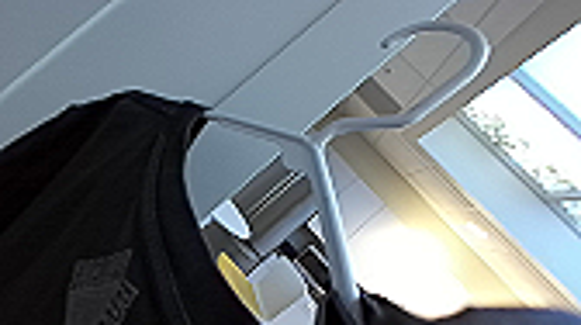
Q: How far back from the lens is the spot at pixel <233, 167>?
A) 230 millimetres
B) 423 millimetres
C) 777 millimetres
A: B
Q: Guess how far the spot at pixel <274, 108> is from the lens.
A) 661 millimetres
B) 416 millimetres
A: B
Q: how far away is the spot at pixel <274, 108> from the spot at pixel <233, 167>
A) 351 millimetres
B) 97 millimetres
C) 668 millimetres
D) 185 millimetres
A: B
